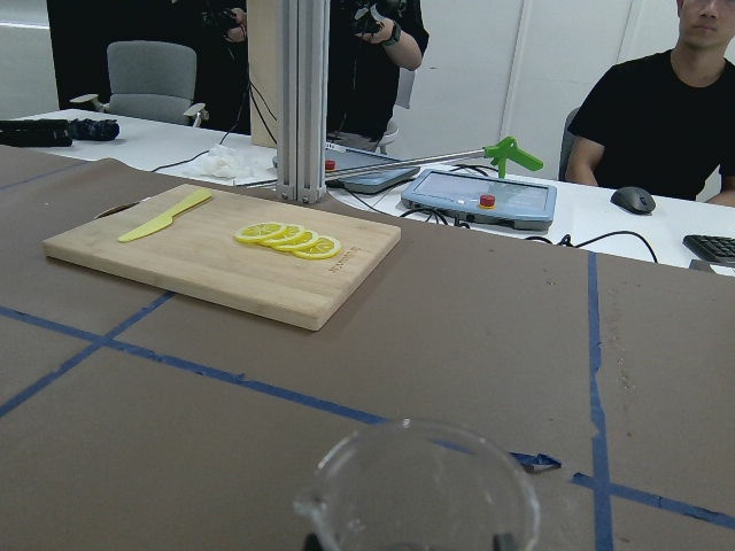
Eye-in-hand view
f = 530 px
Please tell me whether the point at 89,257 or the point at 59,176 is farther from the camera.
That would be the point at 59,176.
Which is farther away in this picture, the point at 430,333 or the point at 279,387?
The point at 430,333 sits farther back.
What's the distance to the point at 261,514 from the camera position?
It's 0.308 metres away.
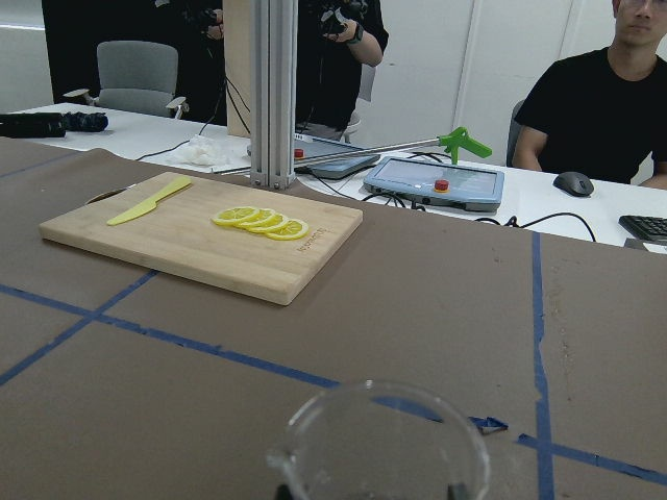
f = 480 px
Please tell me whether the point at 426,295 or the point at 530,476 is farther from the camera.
That would be the point at 426,295.
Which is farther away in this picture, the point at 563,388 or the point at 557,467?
The point at 563,388 sits farther back.
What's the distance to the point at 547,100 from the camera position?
It's 1.536 metres away.
